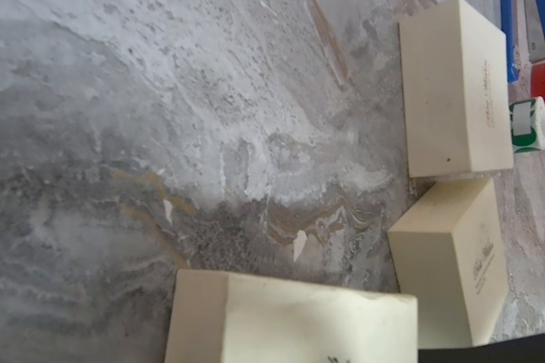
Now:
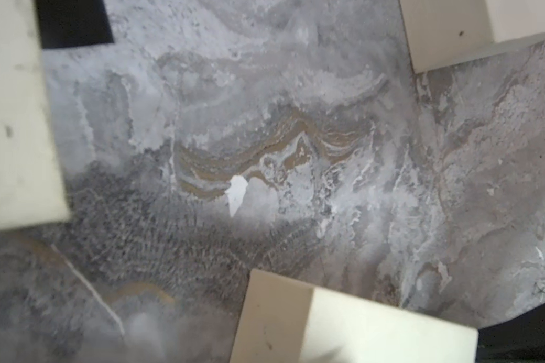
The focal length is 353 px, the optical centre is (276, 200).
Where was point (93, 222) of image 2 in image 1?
[214, 247]
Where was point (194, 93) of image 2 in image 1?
[286, 164]
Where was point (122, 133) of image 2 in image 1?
[241, 184]
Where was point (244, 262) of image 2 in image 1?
hidden
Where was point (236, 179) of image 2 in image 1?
[300, 233]
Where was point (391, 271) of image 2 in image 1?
hidden
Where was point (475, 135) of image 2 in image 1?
hidden
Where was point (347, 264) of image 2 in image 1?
hidden
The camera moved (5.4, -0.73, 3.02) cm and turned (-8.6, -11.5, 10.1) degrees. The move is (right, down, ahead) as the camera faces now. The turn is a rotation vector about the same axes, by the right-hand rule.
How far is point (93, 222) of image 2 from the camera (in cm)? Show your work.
Match in image 1: (214, 247)
Lens distortion: small
Without the rotation = (214, 247) rotated by (8.6, 11.5, -10.1) degrees = (290, 197)
Parallax in x = 290 - 93 = 197 px
Pixels from centre = 290 - 276 = 14 px
Depth = (focal length · move right - pixels from centre · move ahead) / parallax = (353 · 5.4 - 14 · 3.02) / 197 = (1906.2 - 42.28) / 197 = 1863.92 / 197 = 9.5 cm
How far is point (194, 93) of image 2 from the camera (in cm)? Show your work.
Match in image 1: (286, 164)
Lens distortion: small, but non-square pixels can throw off triangulation
Depth by eye ≈ 11.0 cm
